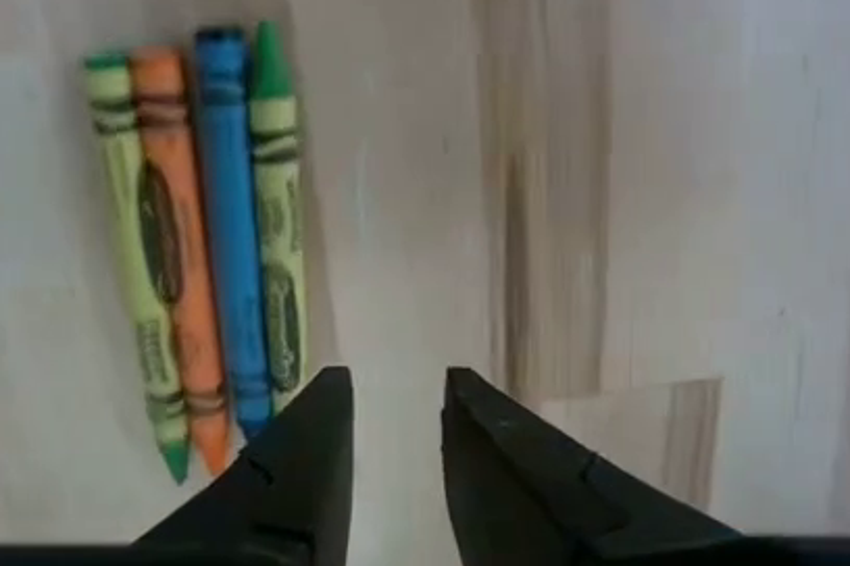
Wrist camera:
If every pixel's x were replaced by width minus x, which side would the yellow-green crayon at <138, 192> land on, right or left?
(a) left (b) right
b
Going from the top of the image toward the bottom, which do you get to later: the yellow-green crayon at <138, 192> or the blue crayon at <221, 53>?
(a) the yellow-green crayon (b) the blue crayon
a
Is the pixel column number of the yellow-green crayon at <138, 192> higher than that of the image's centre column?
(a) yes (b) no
b
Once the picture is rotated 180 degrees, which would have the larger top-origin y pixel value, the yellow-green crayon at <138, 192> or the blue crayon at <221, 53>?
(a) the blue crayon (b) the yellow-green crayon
a
